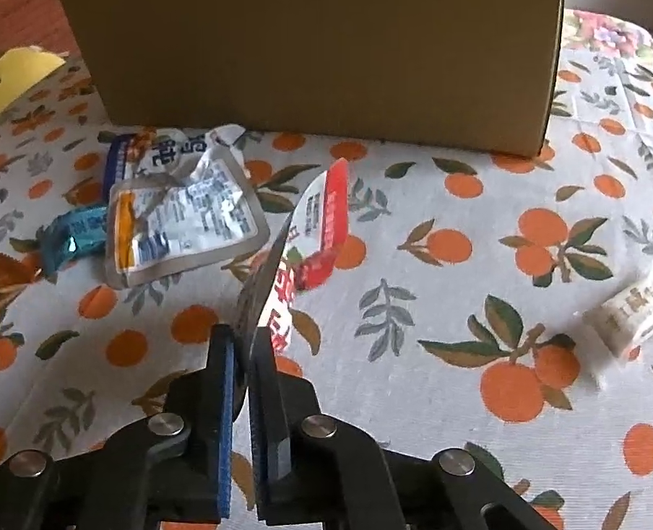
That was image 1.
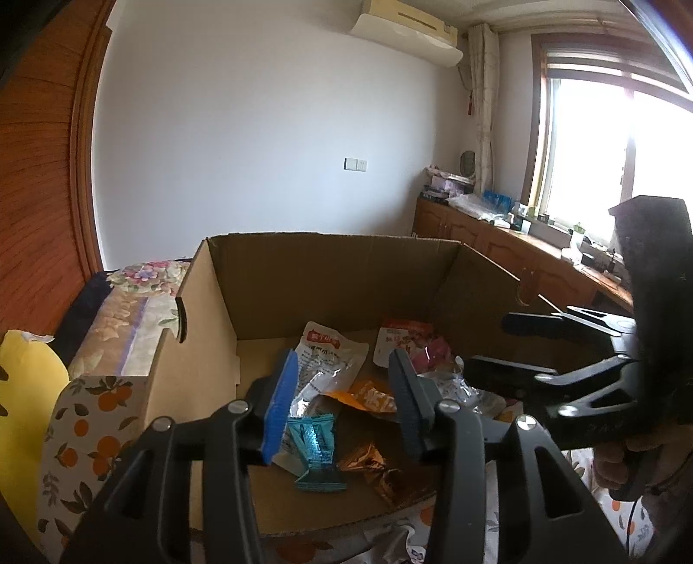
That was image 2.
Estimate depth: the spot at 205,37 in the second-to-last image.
about 8.6 inches
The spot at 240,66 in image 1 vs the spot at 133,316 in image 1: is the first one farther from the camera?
yes
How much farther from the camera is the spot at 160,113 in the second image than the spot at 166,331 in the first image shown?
36.8 inches
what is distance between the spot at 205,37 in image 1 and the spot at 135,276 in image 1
about 5.4 inches
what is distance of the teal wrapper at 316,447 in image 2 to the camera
about 6.5 inches
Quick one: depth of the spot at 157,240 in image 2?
about 59.8 inches
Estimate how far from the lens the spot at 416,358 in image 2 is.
about 8.9 inches
